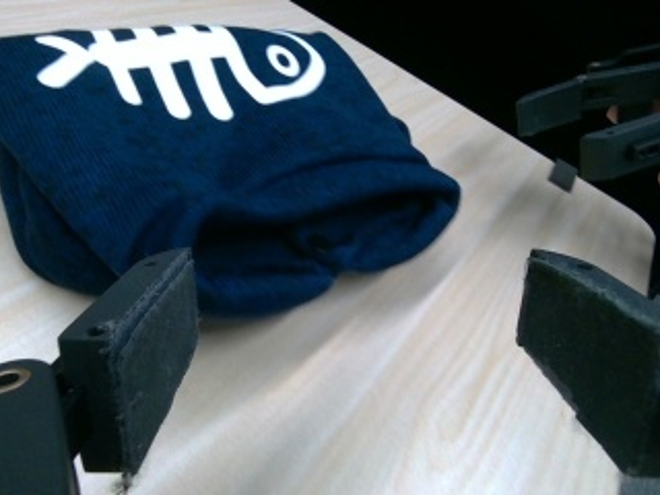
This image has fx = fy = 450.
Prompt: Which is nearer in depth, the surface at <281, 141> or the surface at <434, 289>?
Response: the surface at <281, 141>

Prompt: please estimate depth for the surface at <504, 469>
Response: 17.8 cm

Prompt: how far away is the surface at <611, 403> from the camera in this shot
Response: 7.2 cm

